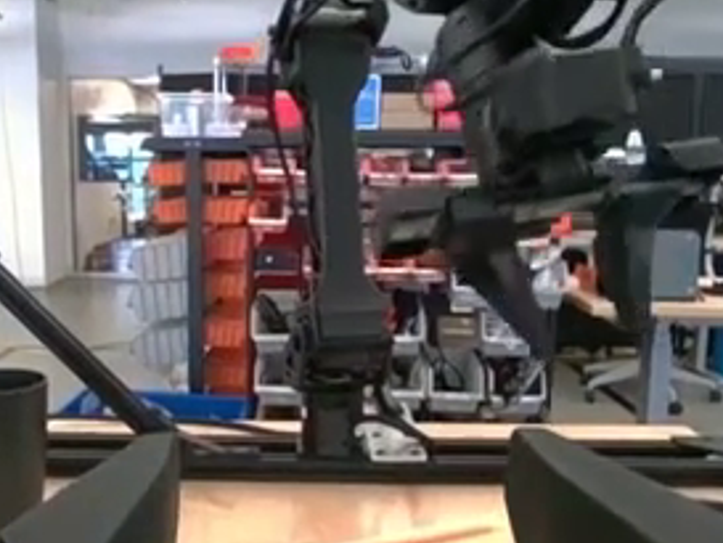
Looking through the camera, the point at x=721, y=380 is about 13.2 ft away.
Out of the point at x=583, y=88 and the point at x=647, y=393, closest to the camera is the point at x=583, y=88.
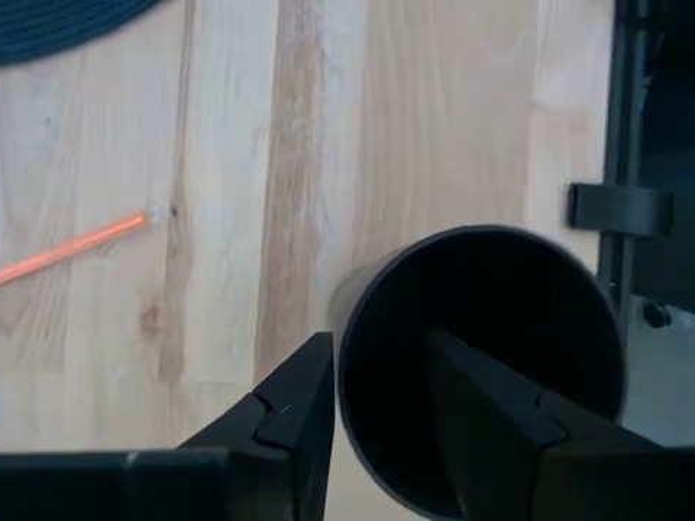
Looking through the camera, the point at x=142, y=146 is about 0.8 ft away.
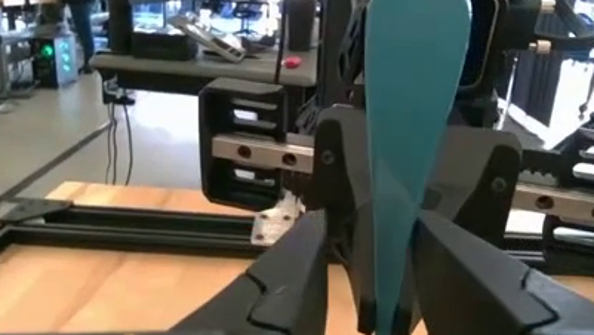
Looking through the camera, the point at x=448, y=323 is about 0.3 ft away.
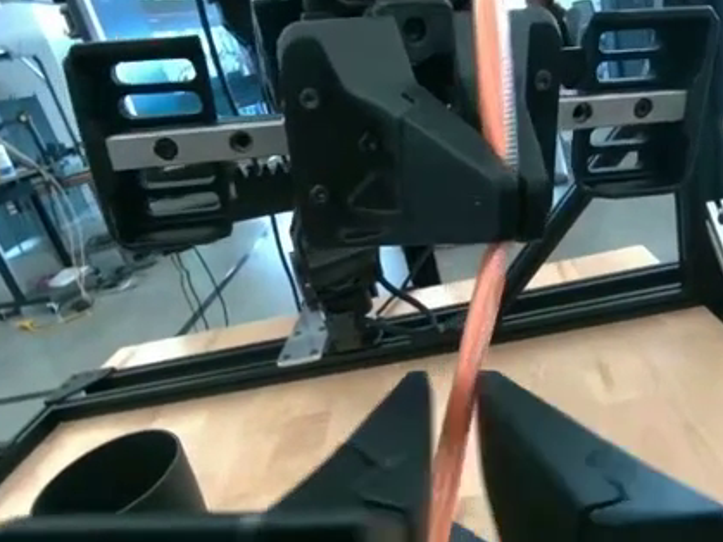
Looking through the camera, the point at x=109, y=85 is about 0.5 ft away.
